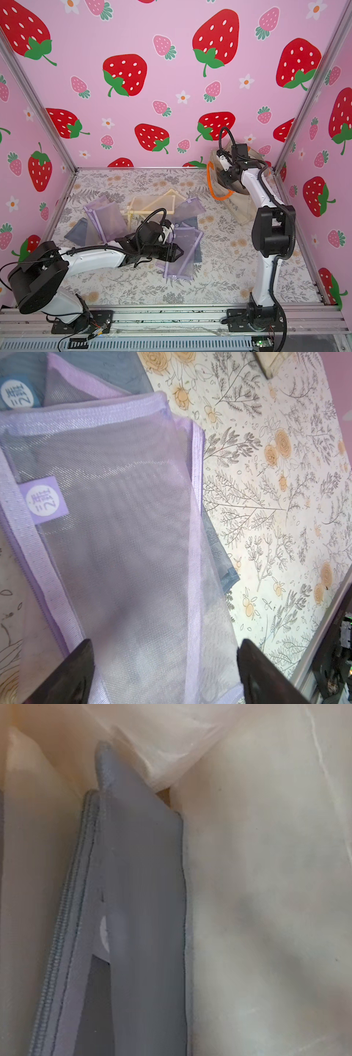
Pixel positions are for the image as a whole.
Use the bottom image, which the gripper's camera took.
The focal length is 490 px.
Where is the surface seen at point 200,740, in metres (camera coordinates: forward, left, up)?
(0.145, -0.005, 0.037)

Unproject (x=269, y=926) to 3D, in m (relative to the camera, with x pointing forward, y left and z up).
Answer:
(0.240, -0.040, -0.020)

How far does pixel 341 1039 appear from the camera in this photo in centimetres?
22.0

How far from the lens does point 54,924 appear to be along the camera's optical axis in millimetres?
161

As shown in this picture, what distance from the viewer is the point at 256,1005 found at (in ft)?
0.80

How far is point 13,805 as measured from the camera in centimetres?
14.9

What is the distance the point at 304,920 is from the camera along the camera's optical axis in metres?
0.23

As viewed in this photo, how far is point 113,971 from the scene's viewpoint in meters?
0.17

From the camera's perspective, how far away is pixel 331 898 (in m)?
0.22

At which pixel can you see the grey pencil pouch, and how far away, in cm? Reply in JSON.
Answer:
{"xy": [131, 917], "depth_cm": 19.7}

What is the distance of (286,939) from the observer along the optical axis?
0.770ft
